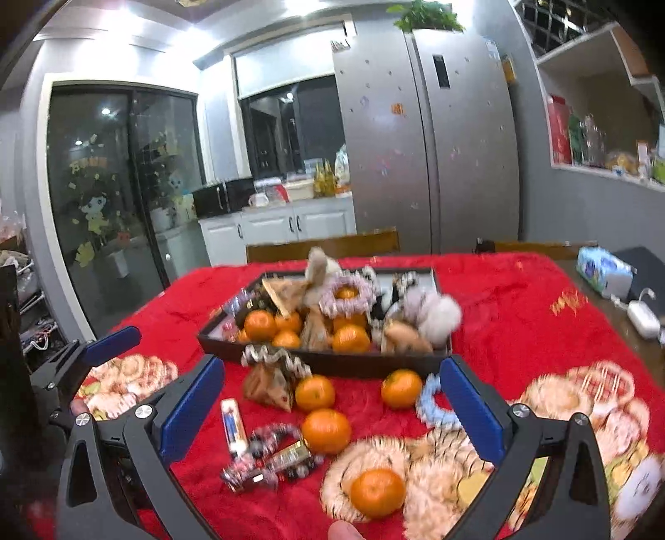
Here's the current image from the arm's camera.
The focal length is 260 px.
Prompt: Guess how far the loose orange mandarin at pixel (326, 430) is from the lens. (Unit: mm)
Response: Roughly 176mm.

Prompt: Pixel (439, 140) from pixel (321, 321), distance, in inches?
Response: Estimated: 45.5in.

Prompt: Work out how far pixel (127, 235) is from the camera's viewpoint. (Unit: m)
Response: I'd say 1.353m.

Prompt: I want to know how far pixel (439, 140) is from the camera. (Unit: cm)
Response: About 101.3cm from the camera.

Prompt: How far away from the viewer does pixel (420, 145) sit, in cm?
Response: Around 105.3cm.

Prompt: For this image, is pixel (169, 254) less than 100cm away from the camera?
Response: no

